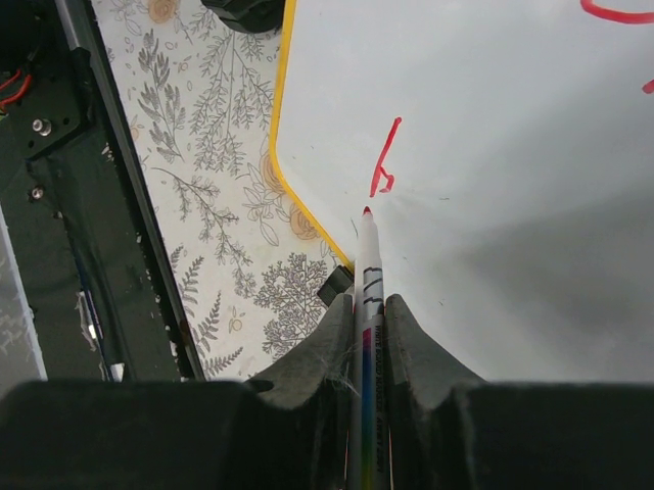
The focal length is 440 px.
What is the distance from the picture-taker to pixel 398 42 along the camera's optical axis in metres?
0.154

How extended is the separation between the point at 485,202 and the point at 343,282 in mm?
111

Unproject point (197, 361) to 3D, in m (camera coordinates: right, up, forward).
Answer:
(-0.094, -0.086, 0.336)

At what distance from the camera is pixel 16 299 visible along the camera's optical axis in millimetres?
394

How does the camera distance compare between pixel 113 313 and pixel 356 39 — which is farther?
pixel 113 313

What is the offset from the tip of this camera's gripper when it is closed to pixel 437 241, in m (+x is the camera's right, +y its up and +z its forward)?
(0.034, 0.022, 0.040)

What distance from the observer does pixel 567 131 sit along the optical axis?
0.120m

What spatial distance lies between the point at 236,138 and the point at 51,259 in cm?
18.8

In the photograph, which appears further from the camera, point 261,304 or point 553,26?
point 261,304

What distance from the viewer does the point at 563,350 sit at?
0.523 ft

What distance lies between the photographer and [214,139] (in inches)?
13.20

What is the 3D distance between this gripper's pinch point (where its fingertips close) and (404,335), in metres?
0.046

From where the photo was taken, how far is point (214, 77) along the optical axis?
33.9cm

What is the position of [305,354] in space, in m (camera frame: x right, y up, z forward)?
(-0.004, -0.023, 0.093)

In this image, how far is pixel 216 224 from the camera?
0.330 m

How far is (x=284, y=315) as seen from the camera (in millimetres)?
305

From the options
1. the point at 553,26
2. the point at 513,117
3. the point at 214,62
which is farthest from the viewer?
the point at 214,62

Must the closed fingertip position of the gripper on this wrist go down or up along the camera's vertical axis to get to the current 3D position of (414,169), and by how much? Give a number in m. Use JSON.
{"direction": "up", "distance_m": 0.051}

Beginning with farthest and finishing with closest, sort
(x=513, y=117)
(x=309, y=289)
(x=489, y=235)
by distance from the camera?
(x=309, y=289), (x=489, y=235), (x=513, y=117)

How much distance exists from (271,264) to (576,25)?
9.43 inches

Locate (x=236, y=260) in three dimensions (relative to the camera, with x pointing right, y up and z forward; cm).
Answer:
(-6.3, -1.1, 32.2)

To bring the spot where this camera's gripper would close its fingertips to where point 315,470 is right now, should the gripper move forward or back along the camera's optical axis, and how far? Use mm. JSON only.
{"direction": "back", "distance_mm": 91}

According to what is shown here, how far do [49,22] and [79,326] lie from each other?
0.256 metres

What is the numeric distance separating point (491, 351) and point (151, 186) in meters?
0.278

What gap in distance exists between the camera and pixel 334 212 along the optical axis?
248mm

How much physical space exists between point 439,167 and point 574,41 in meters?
0.067

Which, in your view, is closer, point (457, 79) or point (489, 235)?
point (457, 79)
